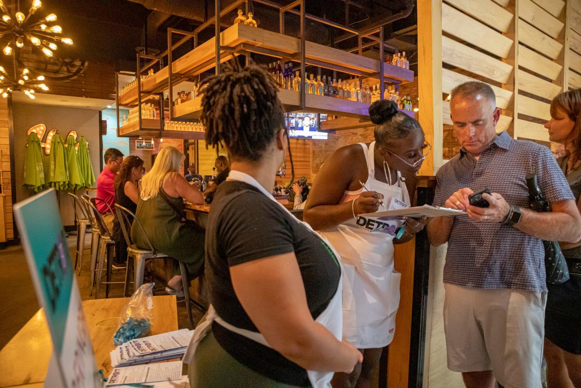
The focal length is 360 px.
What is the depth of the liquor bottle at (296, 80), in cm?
434.4
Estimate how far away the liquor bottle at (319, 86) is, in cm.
461.7
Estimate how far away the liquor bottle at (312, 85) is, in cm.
457.0
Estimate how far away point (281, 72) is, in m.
4.562
